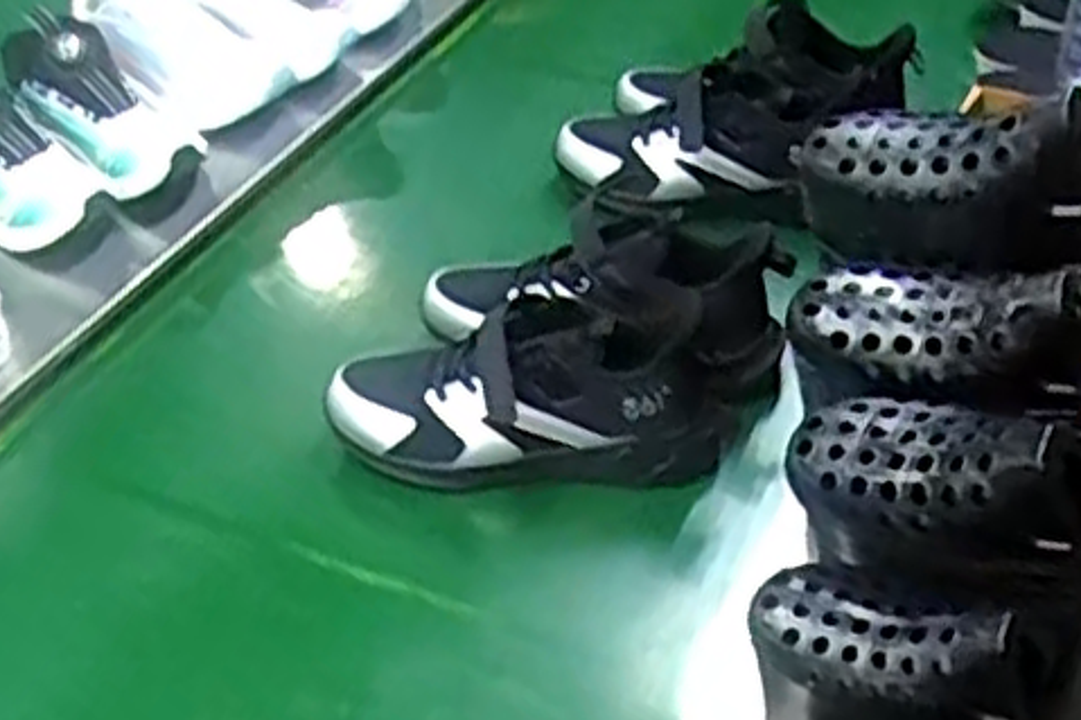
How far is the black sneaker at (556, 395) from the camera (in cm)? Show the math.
Edge pixels: (327, 420), (736, 409)
Physical size parallel to the image plane ≈ 27.6 cm
Size in pixels = √((736 − 327)² + (420 − 409)²) = 409 px
Focal length ≈ 1340 px
Depth = focal length × physical size / size in pixels = 1340 × 27.6 / 409 = 90.4 cm
